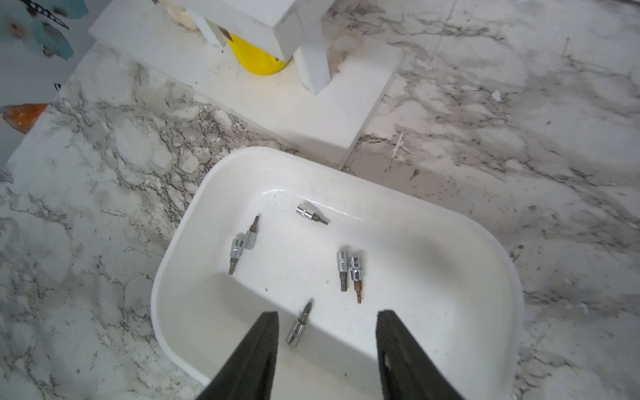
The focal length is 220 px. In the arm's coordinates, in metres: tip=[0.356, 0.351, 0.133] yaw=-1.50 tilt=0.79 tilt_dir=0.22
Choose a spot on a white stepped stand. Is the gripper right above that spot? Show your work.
White stepped stand: at (345, 65)
Going straight down, the gripper lands at: (342, 299)
Gap right in the picture ≈ 0.009 m
Gap up in the picture ≈ 0.231 m
Picture right, in the arm's axes = (cos(yaw), sin(yaw)) = (cos(-1.50), sin(-1.50)) = (0.071, -0.997)
Picture up, in the arm's axes = (-sin(yaw), cos(yaw)) = (0.997, 0.071)
Move = gap right × picture right + gap up × picture up = 0.009 × (0.071, -0.997) + 0.231 × (0.997, 0.071) = (0.231, 0.007) m
New position = tip + move = (0.356, 0.351) + (0.231, 0.007) = (0.587, 0.358) m
Distance to move = √(0.231² + 0.007²) = 0.231 m
Lined up (within 0.02 m)? 0.231 ≥ 0.02, so no
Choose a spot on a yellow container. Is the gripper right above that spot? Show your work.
Yellow container: at (256, 60)
Going straight down, the gripper lands at: (342, 299)
Gap right in the picture ≈ -0.083 m
Gap up in the picture ≈ 0.221 m
Picture right, in the arm's axes = (cos(yaw), sin(yaw)) = (cos(-1.50), sin(-1.50)) = (0.071, -0.997)
Picture up, in the arm's axes = (-sin(yaw), cos(yaw)) = (0.997, 0.071)
Move = gap right × picture right + gap up × picture up = -0.083 × (0.071, -0.997) + 0.221 × (0.997, 0.071) = (0.214, 0.098) m
New position = tip + move = (0.356, 0.351) + (0.214, 0.098) = (0.570, 0.449) m
Distance to move = √(0.214² + 0.098²) = 0.235 m
Lined up (within 0.02 m)? 0.235 ≥ 0.02, so no
